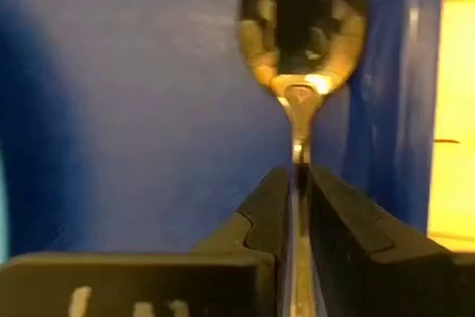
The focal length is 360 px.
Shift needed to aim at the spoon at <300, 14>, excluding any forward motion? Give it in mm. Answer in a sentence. For a straight-on approach to the spoon at <300, 14>, shift the end effector 1mm to the right and 48mm up.
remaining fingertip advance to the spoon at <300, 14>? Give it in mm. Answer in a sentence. In the pointing direction, the distance still to close between the jaws and the spoon at <300, 14> is 14mm.
